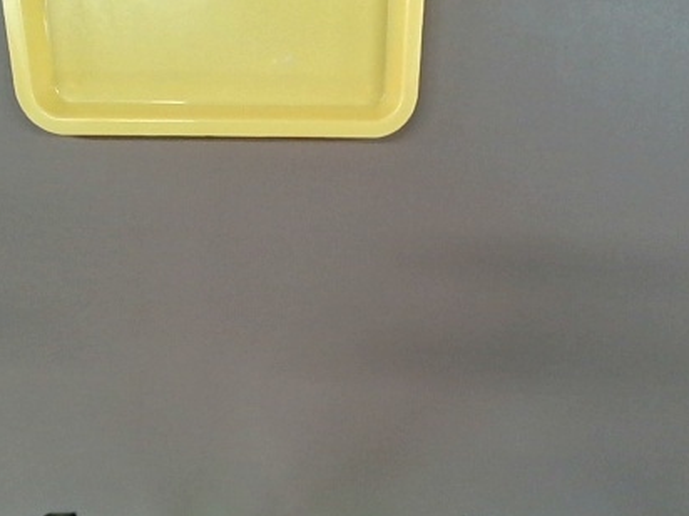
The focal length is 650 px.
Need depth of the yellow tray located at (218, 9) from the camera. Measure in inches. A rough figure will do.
22 inches

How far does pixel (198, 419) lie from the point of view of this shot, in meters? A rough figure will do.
0.65 meters

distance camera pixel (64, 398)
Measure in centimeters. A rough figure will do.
64 centimeters

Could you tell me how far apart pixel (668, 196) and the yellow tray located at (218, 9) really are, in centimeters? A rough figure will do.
44 centimeters

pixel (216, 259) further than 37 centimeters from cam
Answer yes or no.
yes

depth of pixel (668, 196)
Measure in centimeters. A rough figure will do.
62 centimeters

